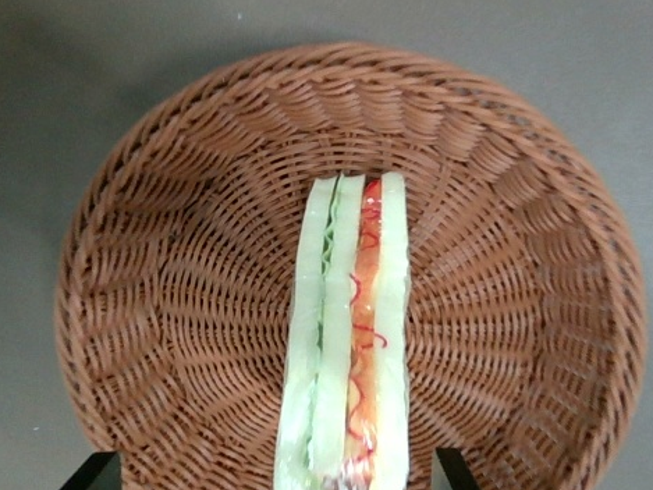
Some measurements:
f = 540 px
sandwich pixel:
(344, 365)
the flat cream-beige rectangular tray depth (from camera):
not in the image
